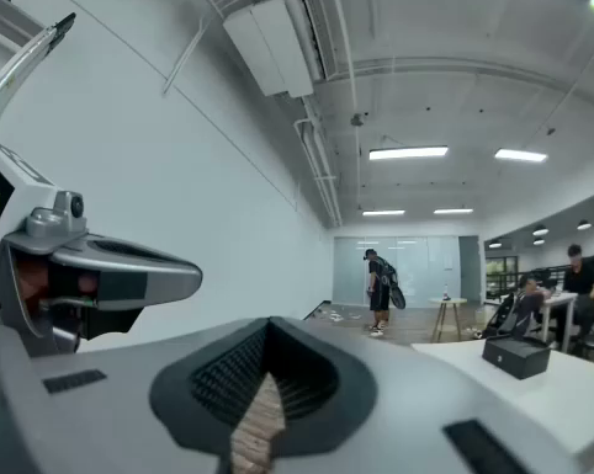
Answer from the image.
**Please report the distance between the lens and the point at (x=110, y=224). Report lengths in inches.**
22.6 inches.

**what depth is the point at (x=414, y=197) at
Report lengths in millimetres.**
5518 millimetres.

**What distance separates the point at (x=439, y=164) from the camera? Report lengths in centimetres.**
379.6 centimetres.

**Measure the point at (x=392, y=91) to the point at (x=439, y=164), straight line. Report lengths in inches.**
104.1 inches.

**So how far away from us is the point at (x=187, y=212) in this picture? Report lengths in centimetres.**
101.9 centimetres.

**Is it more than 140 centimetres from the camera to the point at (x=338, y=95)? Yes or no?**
Yes.

